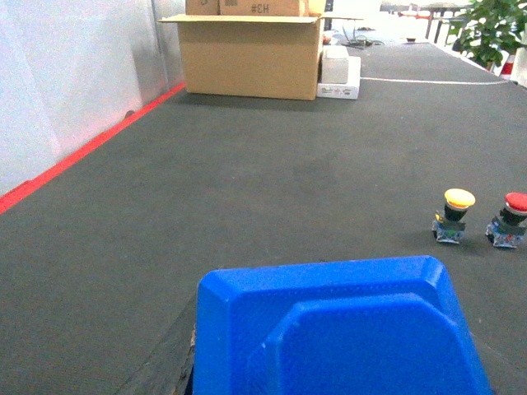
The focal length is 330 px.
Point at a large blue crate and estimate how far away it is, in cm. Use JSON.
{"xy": [375, 327], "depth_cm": 5.9}
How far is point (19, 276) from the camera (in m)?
0.451
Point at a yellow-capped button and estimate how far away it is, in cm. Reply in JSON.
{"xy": [459, 199], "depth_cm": 46.1}
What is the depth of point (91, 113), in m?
0.852
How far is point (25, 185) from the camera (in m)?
0.664
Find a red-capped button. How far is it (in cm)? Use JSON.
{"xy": [515, 197], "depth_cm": 45.8}
